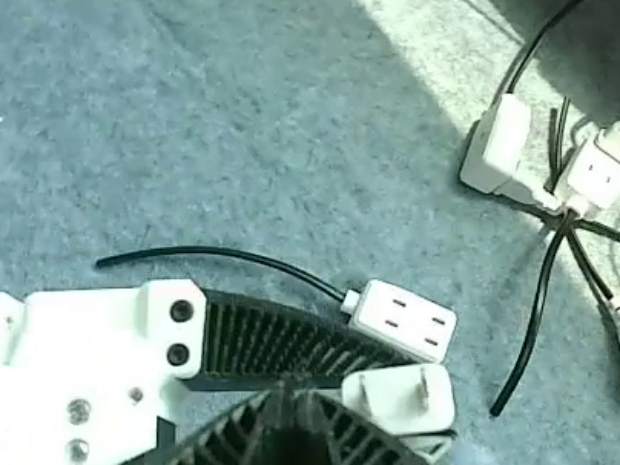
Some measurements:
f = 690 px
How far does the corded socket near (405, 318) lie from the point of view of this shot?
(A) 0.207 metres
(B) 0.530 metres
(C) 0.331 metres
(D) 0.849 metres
C
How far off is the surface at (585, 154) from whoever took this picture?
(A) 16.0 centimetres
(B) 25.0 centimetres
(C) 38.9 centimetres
C
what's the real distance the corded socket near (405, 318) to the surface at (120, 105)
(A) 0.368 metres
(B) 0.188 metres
B
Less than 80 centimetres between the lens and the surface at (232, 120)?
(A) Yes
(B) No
A
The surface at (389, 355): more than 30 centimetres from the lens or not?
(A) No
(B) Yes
A
